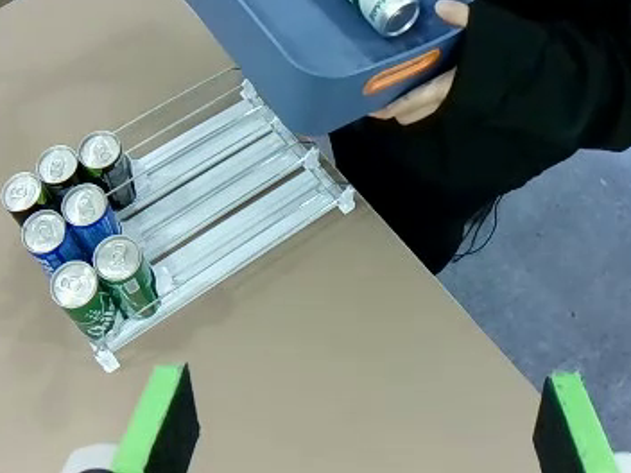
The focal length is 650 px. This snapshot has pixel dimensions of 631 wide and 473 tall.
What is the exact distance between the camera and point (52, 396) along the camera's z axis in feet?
2.36

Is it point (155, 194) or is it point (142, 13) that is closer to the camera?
point (155, 194)

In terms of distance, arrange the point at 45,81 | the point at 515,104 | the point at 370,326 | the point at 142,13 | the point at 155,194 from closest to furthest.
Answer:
the point at 515,104 → the point at 370,326 → the point at 155,194 → the point at 45,81 → the point at 142,13

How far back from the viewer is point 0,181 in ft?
2.76

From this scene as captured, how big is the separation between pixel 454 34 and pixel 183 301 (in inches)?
17.55

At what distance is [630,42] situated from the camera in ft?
1.93

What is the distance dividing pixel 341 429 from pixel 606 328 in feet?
4.29

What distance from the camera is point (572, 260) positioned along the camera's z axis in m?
1.82

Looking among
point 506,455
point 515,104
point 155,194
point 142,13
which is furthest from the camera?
point 142,13

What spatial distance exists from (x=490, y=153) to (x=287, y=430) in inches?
16.27

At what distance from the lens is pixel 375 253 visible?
0.82 meters

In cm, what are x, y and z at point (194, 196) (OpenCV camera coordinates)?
(-16.0, -5.2, 83.9)

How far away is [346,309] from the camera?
0.78m

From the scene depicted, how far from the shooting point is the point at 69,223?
66.7 centimetres

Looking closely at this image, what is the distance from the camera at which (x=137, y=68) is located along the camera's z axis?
3.065ft

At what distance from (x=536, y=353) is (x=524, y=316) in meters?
0.12

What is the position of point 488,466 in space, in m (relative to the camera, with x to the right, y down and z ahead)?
(0.199, 0.271, 0.702)

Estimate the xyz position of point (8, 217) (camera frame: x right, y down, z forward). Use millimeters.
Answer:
(-424, -22, 819)

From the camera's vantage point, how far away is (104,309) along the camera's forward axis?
2.238 feet

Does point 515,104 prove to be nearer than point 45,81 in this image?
Yes

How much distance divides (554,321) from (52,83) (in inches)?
56.95

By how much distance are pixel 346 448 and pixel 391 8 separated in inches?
18.91

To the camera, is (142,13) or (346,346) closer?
(346,346)
